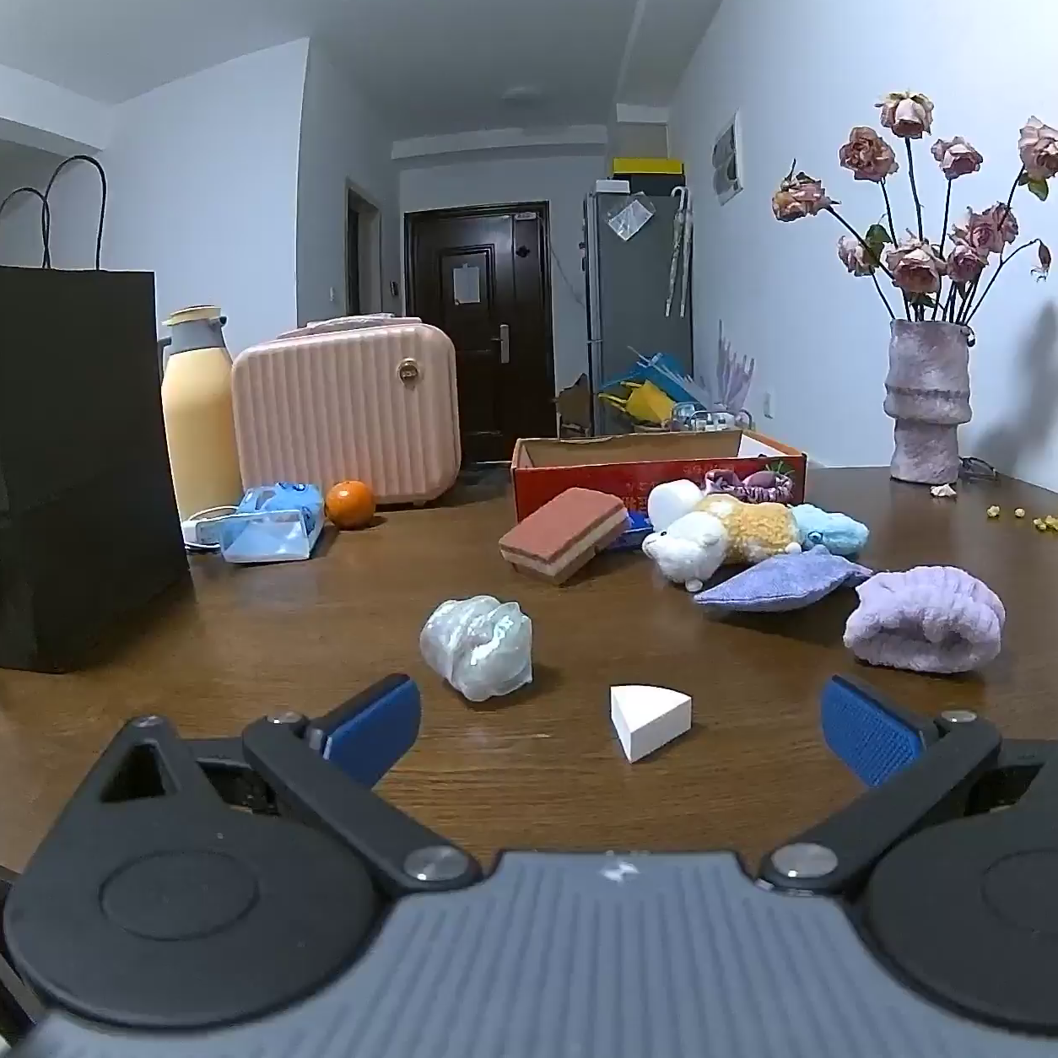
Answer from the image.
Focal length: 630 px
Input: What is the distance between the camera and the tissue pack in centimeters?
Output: 58.9 cm
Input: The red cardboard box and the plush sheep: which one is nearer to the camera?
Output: The plush sheep
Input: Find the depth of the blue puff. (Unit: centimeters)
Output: 55.7 cm
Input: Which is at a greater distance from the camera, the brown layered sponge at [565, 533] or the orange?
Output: The orange
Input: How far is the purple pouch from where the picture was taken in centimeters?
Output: 41.8 cm
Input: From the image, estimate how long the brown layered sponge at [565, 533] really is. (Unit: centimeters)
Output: 10.8 cm
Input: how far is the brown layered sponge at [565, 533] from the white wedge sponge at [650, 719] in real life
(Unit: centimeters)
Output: 26.0 cm
